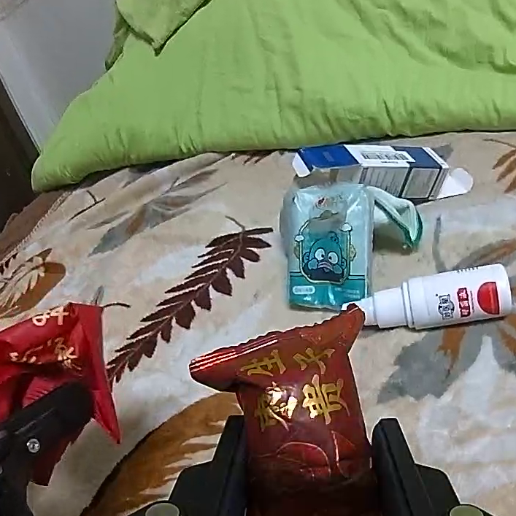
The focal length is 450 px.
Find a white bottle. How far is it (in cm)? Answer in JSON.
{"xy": [441, 298], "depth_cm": 23.5}
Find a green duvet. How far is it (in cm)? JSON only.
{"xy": [427, 14], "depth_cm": 44.2}
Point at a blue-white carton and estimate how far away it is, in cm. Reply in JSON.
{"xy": [376, 171], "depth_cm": 29.9}
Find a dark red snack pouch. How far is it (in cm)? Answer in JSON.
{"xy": [303, 430], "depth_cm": 10.2}
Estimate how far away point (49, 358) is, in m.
0.148
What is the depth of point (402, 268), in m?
0.293
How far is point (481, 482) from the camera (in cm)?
17.1
